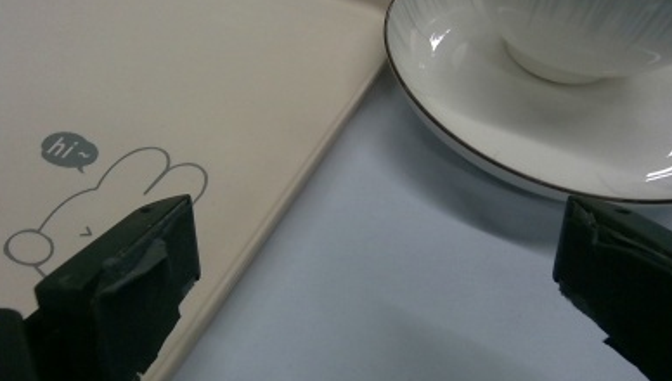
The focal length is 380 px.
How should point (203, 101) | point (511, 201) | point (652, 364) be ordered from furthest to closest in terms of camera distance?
point (203, 101)
point (511, 201)
point (652, 364)

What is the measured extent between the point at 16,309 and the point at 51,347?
118 mm

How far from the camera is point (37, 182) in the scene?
175 millimetres

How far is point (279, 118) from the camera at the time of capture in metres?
0.19

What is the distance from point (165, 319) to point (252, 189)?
0.10m

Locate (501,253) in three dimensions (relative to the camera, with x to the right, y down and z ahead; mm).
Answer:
(69, 26, 155)

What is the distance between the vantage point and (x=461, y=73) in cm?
20.3

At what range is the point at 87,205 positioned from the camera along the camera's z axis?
6.60 inches

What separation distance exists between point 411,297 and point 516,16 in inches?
5.10

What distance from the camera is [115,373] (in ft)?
0.20

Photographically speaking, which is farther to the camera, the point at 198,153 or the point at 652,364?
the point at 198,153

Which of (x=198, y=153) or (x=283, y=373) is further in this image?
(x=198, y=153)

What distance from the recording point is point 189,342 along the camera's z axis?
0.445ft

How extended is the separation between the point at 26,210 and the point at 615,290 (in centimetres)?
21.4

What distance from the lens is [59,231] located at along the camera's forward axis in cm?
16.1

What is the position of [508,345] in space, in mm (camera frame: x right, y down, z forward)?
(63, 57, 136)

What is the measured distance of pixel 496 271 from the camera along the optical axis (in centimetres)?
15.1

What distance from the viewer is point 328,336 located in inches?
5.47

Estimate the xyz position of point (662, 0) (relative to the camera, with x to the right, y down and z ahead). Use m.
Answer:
(0.113, -0.066, 0.127)

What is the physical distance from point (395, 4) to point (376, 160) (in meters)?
0.09

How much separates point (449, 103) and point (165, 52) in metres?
0.17

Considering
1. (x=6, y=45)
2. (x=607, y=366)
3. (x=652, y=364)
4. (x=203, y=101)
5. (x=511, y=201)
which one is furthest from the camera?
(x=6, y=45)

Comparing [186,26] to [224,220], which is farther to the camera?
[186,26]
